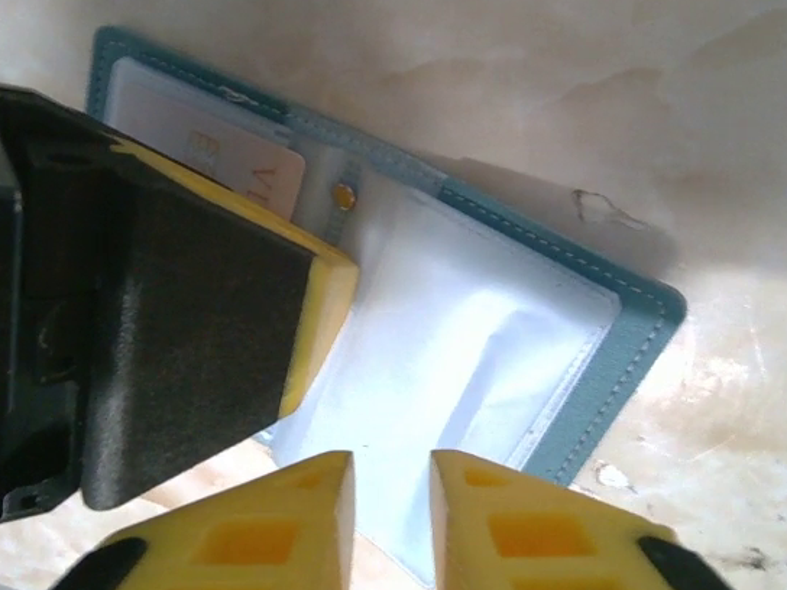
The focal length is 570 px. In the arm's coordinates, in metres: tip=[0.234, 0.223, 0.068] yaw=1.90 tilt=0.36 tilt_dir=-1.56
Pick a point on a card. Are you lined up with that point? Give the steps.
Card: at (237, 167)
Going straight down, the gripper lands at: (461, 338)
Offset right in the picture ≈ -0.060 m
Offset up in the picture ≈ 0.038 m
Picture right, in the arm's axes = (cos(yaw), sin(yaw)) = (cos(1.90), sin(1.90)) = (-0.323, 0.946)
Picture up, in the arm's axes = (-sin(yaw), cos(yaw)) = (-0.946, -0.323)
Move = offset right * picture right + offset up * picture up = -0.060 * (-0.323, 0.946) + 0.038 * (-0.946, -0.323) = (-0.017, -0.069) m
New position = tip + move = (0.234, 0.223) + (-0.017, -0.069) = (0.217, 0.154) m
Distance to move = sqrt((-0.017)^2 + (-0.069)^2) = 0.071 m
Lined up (within 0.02 m)? 0.071 >= 0.02, so no
